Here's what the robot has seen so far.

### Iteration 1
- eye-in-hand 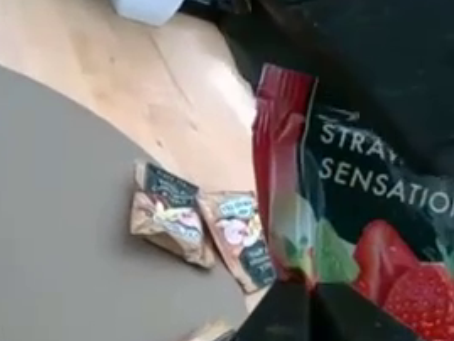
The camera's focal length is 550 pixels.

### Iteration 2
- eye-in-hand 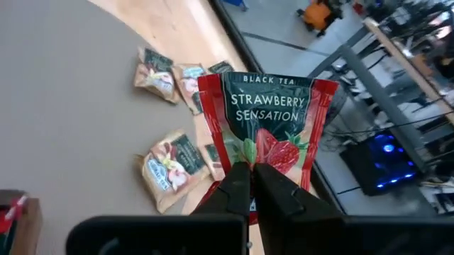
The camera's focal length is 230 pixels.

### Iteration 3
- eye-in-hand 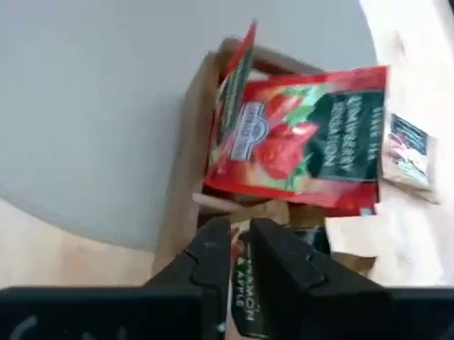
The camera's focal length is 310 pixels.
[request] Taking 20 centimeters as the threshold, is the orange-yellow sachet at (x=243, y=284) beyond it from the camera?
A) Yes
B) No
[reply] B)
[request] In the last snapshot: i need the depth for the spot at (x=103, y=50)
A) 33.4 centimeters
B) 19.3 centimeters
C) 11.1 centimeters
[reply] B)
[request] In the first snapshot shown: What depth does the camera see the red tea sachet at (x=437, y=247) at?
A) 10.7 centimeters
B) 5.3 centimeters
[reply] A)
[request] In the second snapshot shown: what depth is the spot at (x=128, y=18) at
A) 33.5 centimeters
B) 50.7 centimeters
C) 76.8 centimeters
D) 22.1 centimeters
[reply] A)
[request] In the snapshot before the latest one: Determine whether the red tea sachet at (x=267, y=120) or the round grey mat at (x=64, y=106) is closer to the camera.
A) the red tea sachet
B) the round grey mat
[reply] A)
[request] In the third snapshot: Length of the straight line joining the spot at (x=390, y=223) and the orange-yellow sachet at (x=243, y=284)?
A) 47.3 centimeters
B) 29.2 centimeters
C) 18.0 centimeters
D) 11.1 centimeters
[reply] C)
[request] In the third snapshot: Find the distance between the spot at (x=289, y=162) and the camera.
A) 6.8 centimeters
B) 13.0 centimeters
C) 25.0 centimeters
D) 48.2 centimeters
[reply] B)
